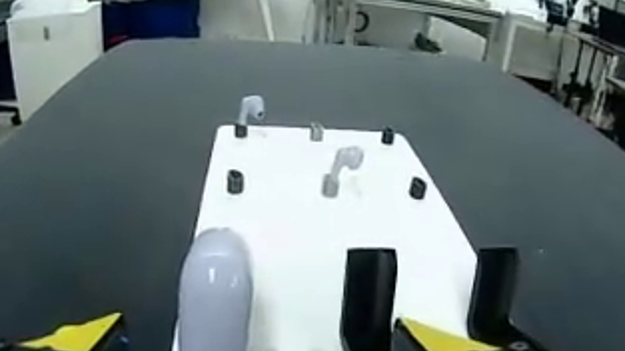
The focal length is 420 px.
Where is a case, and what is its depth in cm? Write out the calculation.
Position in the image: (212, 308)
Edges: (177, 306), (249, 309)
Apparent span = √((249 − 177)² + (309 − 306)²) = 72 px
True span ≈ 2.2 cm
Distance = focal length × true span ÷ apparent span = 420 × 2.2 ÷ 72 = 12.8 cm
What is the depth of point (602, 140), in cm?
42.4
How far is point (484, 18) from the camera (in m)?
2.137
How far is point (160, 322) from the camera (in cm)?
18.2
